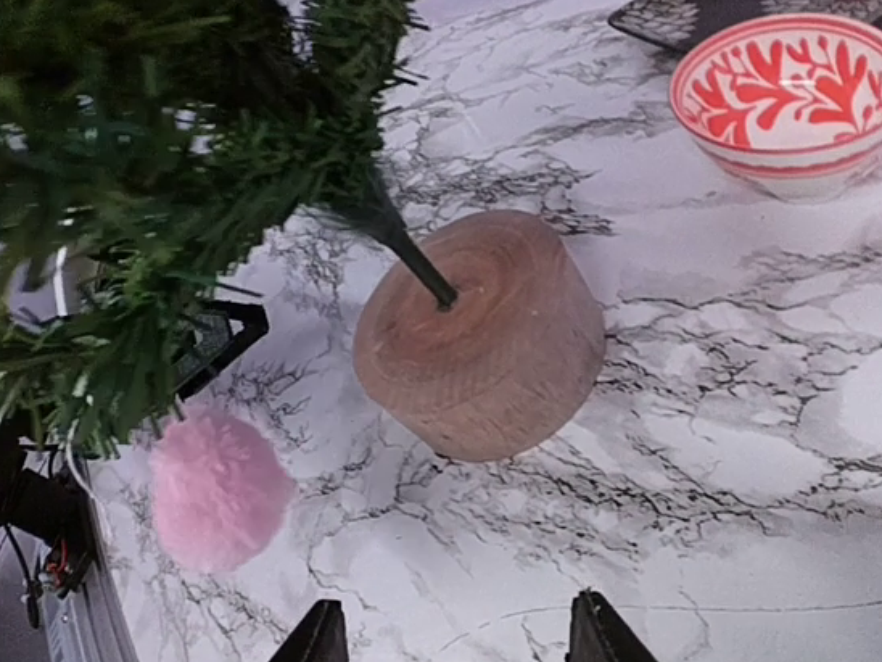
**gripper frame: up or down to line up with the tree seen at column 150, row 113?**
Up.

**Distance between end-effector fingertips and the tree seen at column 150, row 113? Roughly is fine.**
0.12 metres.

